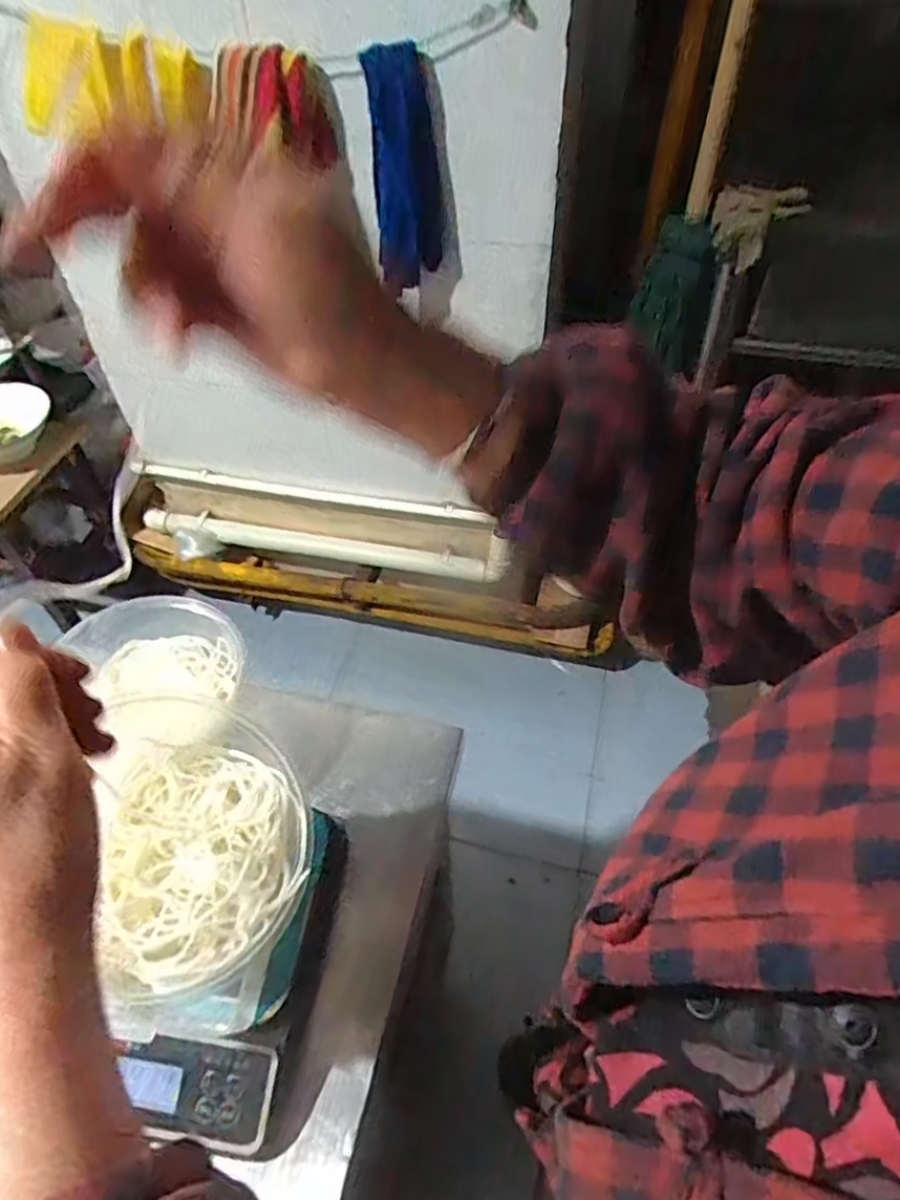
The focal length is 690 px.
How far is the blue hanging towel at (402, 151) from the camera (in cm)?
102.8
